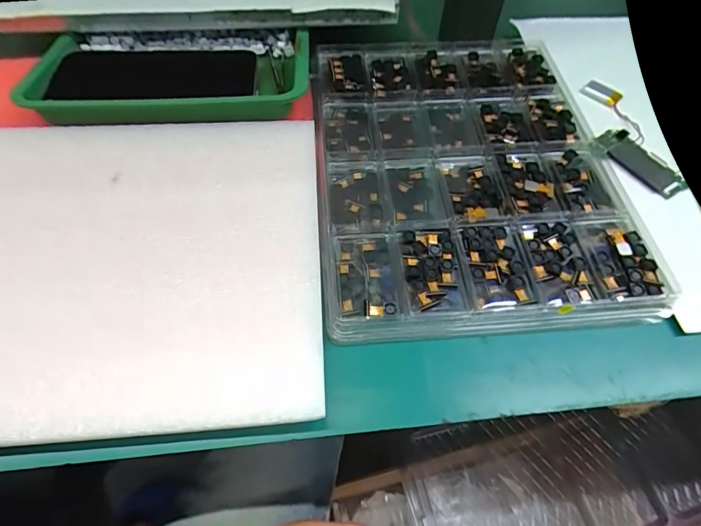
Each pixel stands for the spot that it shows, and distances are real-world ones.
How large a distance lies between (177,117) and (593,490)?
2.047ft

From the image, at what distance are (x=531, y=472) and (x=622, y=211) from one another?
0.396 metres

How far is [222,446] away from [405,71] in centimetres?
31.4

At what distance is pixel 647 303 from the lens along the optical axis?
0.791 feet

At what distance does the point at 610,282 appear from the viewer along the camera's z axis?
0.254 metres

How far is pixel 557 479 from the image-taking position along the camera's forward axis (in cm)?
52.3

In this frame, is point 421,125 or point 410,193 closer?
point 410,193

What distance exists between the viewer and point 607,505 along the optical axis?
19.90 inches

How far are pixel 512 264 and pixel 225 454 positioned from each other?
29.8 cm

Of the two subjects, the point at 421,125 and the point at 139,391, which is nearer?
the point at 139,391

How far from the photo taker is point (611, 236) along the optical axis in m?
0.267

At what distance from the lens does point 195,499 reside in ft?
1.162

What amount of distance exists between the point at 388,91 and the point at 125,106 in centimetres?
20.0

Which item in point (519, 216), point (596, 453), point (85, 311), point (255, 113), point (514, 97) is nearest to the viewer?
point (85, 311)

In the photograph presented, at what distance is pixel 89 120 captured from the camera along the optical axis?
30.1 centimetres

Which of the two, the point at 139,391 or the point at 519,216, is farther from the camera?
the point at 519,216

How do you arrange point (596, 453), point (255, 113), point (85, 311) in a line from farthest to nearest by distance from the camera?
point (596, 453) > point (255, 113) > point (85, 311)

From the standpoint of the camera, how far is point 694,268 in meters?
0.274

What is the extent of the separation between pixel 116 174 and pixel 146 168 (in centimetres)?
2.0

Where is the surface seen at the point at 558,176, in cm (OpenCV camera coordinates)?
(14.9, -6.2, 29.3)

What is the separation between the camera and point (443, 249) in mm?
260

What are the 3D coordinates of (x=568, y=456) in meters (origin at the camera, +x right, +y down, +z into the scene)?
(0.286, 0.254, 0.536)

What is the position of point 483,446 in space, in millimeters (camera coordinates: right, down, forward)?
(176, 243, 543)
